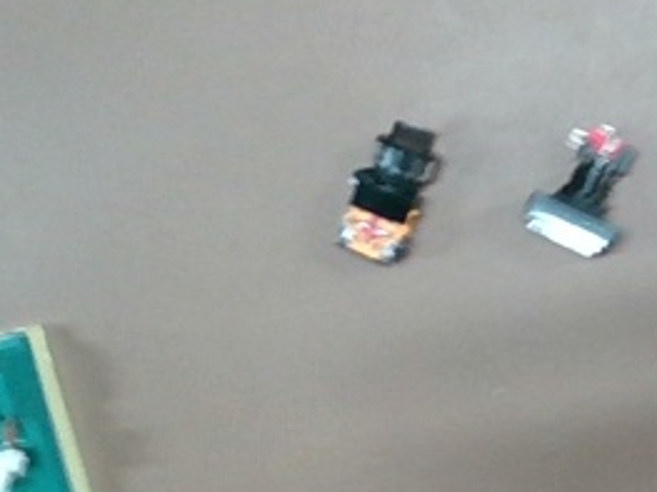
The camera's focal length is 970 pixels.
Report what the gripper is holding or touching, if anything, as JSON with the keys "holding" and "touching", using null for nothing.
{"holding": null, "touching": null}
Checking: how far is the spot seen at 16,425 from my camera right now? Give it in mm. No need to be exact.
Roughly 629 millimetres.
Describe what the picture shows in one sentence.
A blurry view of a brownish-grey surface with two small toy-like objects, one black and orange and the other dark with red and white parts, and the corner of a green panel with a pale yellow edge at the lower left.
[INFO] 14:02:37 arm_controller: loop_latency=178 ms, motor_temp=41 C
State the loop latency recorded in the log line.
178 ms
